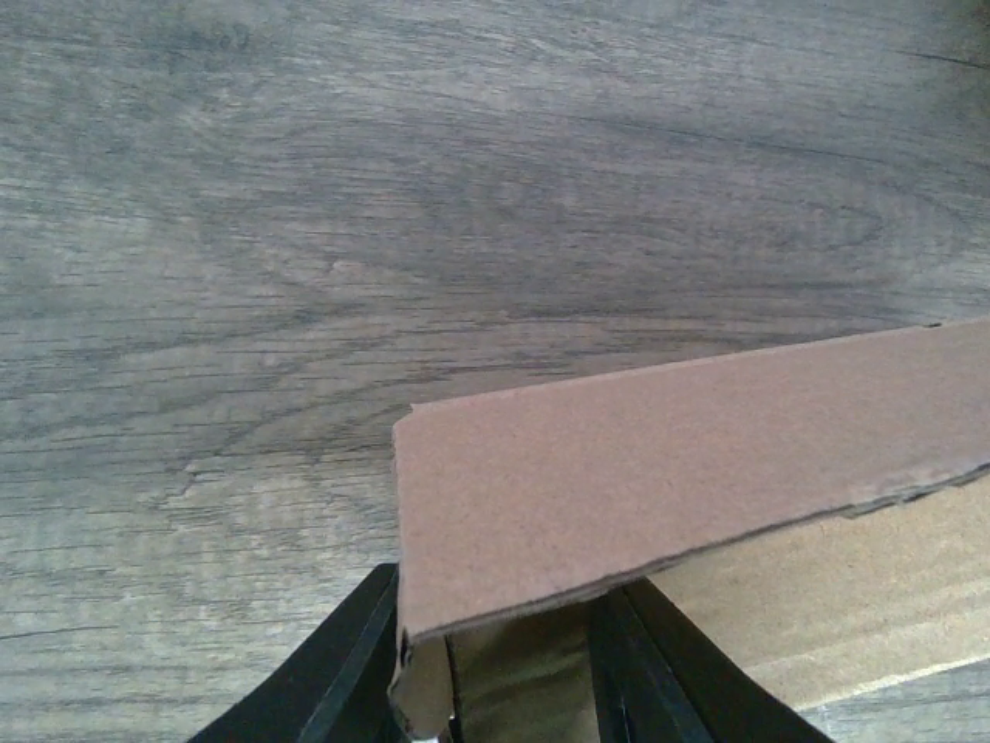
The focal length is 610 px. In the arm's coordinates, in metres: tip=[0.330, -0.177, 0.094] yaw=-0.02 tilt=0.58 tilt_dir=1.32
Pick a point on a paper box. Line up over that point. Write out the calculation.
Paper box: pixel (795, 488)
Spot straight below the gripper: (505, 597)
Gap right in the picture ≈ 0.044 m
Gap up in the picture ≈ 0.017 m
Picture right, in the arm's axes = (cos(yaw), sin(yaw)) = (cos(-0.02), sin(-0.02)) = (1.000, -0.020)
Picture up, in the arm's axes = (-sin(yaw), cos(yaw)) = (0.020, 1.000)
Move = gap right × picture right + gap up × picture up = 0.044 × (1.000, -0.020) + 0.017 × (0.020, 1.000) = (0.044, 0.016) m
New position = tip + move = (0.330, -0.177) + (0.044, 0.016) = (0.374, -0.161) m
Length of the move = √(0.044² + 0.016²) = 0.047 m
Lined up before moving (within 0.02 m)? 0.047 ≥ 0.02, so no
